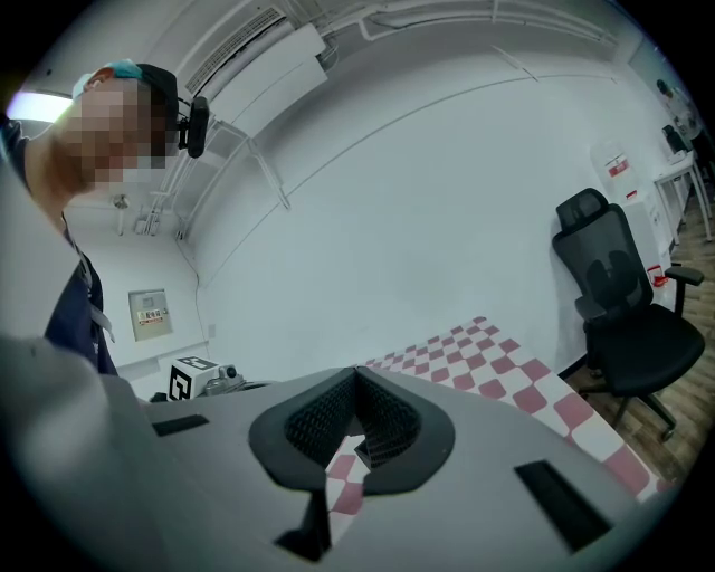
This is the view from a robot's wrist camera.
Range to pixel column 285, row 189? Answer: 121.4 centimeters.
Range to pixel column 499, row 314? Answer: 77.6 centimeters.
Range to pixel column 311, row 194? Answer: 112.9 centimeters.
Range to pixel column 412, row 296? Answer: 93.5 centimeters.
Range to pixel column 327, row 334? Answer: 112.9 centimeters.
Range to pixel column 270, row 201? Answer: 126.2 centimeters.
